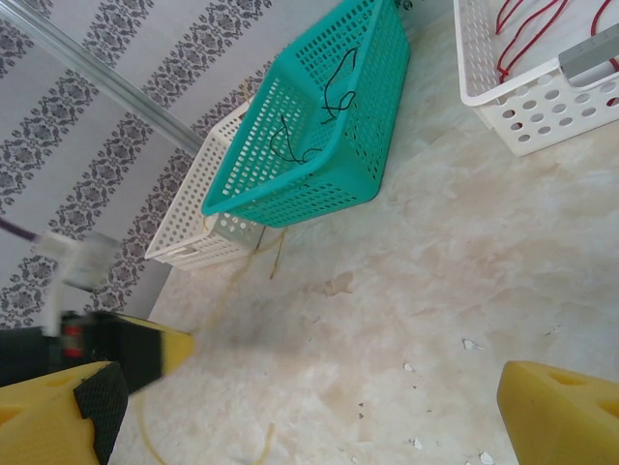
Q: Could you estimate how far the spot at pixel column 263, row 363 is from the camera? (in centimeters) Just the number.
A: 42.7
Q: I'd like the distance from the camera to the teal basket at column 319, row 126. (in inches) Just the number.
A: 25.1
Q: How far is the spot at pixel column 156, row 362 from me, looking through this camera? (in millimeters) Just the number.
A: 291
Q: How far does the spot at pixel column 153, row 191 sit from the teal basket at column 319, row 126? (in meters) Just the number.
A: 0.457
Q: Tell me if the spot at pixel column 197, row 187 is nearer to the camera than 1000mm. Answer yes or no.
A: yes
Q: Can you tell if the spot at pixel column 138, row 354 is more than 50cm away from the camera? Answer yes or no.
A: no
